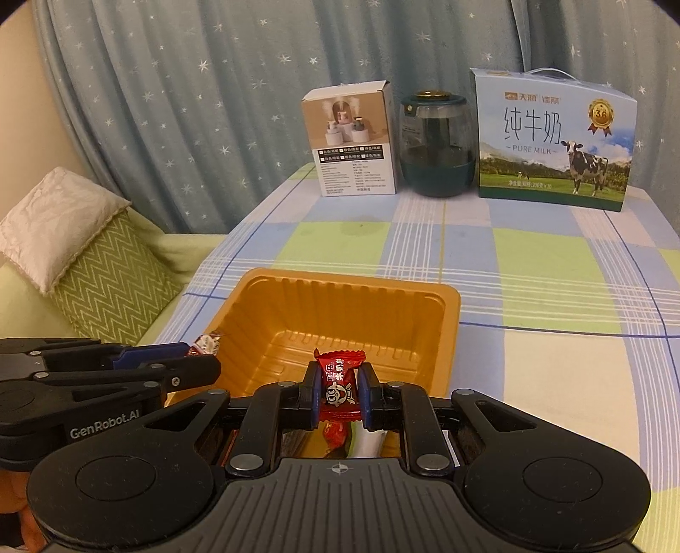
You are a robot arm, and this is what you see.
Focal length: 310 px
<question>Find the real distance, not the image one, between the red candy at (339, 383) and the surface at (450, 88). [centimetres]</question>
<answer>~68.8 centimeters</answer>
<question>Range to the red candy at (339, 383)? [centimetres]</question>
<answer>~13.7 centimeters</answer>
<question>Say how far the orange tray at (340, 282) is from the surface at (524, 206). [centimetres]</question>
<answer>~34.6 centimeters</answer>
<question>Given 70 centimeters, is the orange tray at (340, 282) nearer the camera than that?</question>
<answer>yes</answer>
<question>Is the surface at (198, 309) further away from the camera than the surface at (198, 238)?</question>
<answer>no</answer>
<question>Is the separation between the surface at (188, 333) and the camera under 92 centimeters?</question>
<answer>yes</answer>
